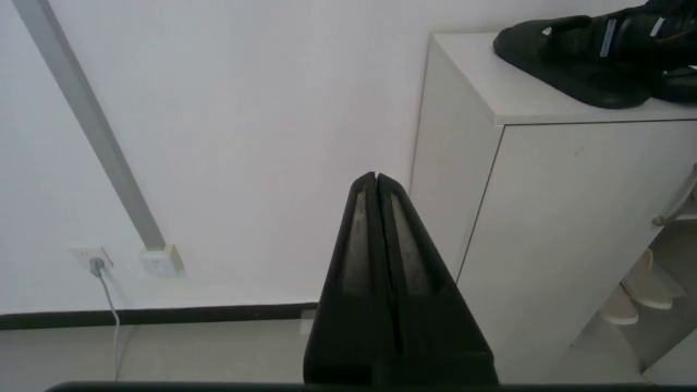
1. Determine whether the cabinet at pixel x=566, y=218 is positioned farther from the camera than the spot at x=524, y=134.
yes
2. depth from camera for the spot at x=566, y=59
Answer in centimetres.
35 centimetres
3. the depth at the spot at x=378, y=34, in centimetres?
49 centimetres
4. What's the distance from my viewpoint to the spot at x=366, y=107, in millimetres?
556 millimetres
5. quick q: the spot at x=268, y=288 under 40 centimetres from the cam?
no
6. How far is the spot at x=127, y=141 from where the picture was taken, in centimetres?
58 centimetres
